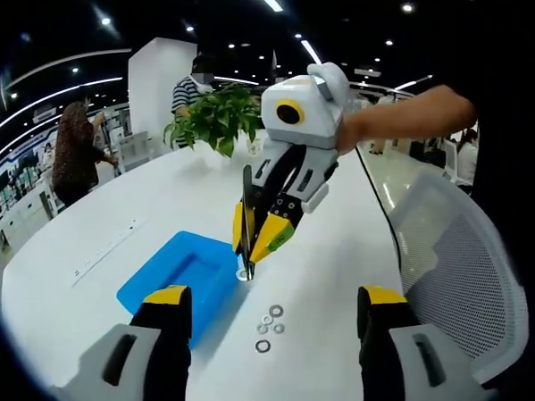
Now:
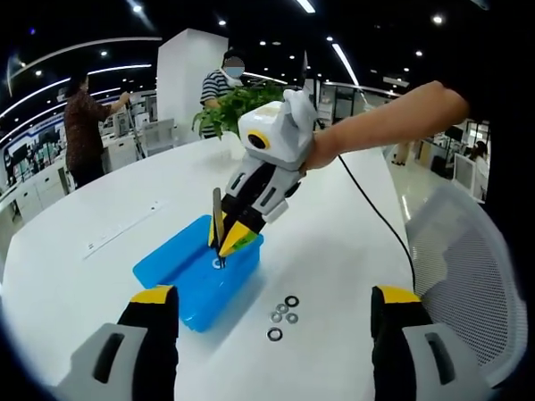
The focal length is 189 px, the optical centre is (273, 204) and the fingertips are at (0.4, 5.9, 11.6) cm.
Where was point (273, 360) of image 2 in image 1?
[263, 370]
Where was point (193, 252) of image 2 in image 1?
[175, 269]
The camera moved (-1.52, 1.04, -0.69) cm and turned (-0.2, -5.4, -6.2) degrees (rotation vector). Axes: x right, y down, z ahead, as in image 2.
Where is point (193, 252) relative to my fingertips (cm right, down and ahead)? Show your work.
Match in image 1: (175, 269)
Lens distortion: too large to triangulate
Depth ≈ 29.3 cm
Right of the camera ≈ -13.7 cm
Down from the camera ≈ 8.1 cm
Offset = (right, down, depth) − fingertips = (-13.7, 8.1, 29.3) − (0.4, 5.9, 11.6) = (-14.1, 2.2, 17.7) cm
Would closing now pinch that exact spot? no
